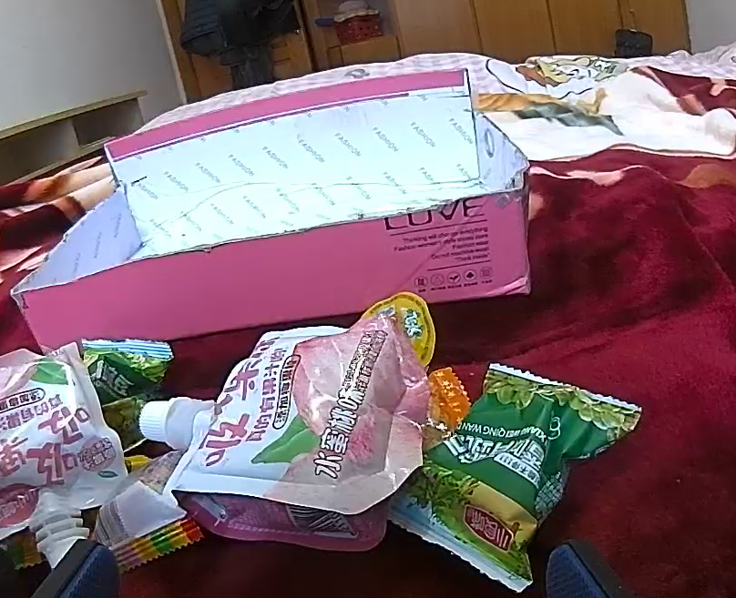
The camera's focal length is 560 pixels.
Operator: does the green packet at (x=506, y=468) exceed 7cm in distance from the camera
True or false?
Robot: True
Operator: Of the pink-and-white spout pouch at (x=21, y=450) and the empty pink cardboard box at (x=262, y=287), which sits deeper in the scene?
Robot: empty pink cardboard box
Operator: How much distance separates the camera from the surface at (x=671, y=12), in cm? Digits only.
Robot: 243.9
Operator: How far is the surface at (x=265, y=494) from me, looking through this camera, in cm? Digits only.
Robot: 13.3
